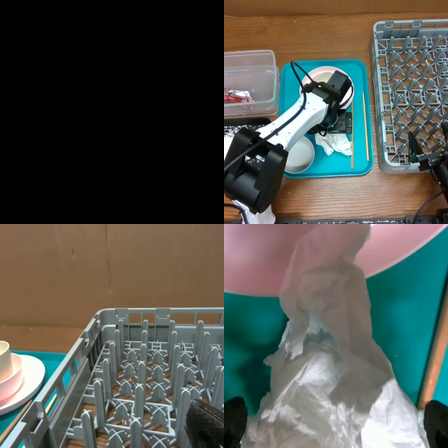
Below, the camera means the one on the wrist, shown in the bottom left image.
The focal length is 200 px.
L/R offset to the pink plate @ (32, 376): 11 centimeters left
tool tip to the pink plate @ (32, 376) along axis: 26 centimeters
